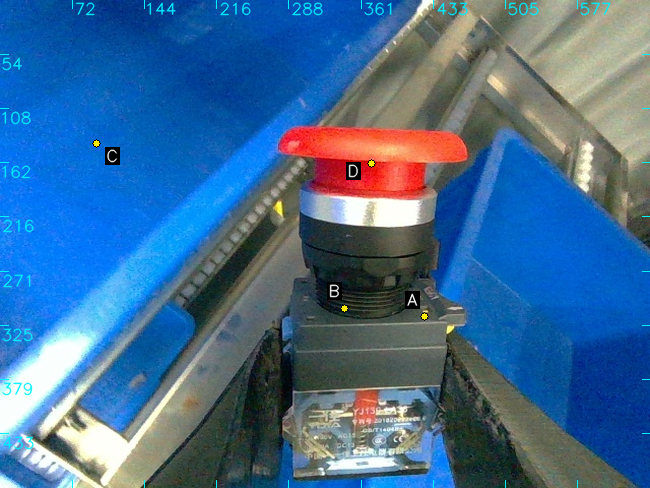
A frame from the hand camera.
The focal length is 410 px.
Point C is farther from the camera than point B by 257 mm.
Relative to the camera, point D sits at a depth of 75 mm.
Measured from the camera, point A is 85 mm away.
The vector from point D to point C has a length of 342 mm.
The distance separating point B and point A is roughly 17 mm.
